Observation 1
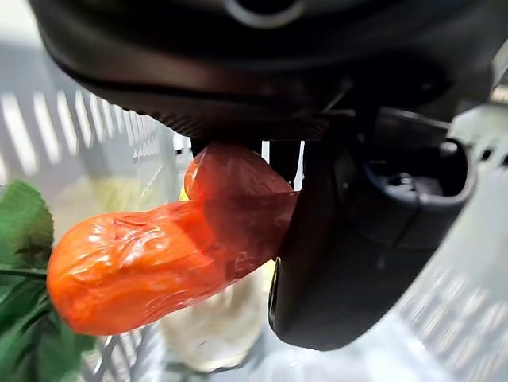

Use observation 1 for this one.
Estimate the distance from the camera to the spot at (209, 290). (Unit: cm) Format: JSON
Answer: {"result_cm": 7.4}
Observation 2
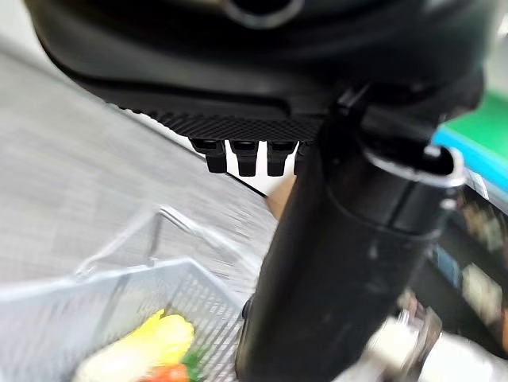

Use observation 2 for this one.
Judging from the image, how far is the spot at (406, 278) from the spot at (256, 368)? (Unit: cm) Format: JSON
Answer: {"result_cm": 7.0}
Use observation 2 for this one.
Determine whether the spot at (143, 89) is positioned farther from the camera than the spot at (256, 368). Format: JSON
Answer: {"result": false}
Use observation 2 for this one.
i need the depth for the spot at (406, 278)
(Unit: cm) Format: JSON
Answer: {"result_cm": 6.5}
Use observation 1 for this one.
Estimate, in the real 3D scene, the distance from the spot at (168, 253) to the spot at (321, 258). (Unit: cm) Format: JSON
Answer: {"result_cm": 4.5}
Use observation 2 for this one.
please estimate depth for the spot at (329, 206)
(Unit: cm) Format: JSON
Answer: {"result_cm": 6.1}
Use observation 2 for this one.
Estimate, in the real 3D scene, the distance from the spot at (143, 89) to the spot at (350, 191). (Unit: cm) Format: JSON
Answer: {"result_cm": 5.7}
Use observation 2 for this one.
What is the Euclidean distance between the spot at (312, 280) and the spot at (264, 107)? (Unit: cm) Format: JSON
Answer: {"result_cm": 5.1}
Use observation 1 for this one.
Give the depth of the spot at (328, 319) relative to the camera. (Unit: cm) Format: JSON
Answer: {"result_cm": 8.0}
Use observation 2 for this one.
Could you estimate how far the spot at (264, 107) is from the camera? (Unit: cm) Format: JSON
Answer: {"result_cm": 6.4}
